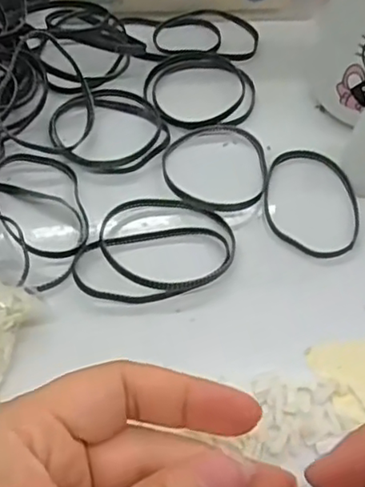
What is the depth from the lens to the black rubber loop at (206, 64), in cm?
36.0
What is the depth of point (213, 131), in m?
0.323
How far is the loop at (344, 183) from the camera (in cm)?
31.6
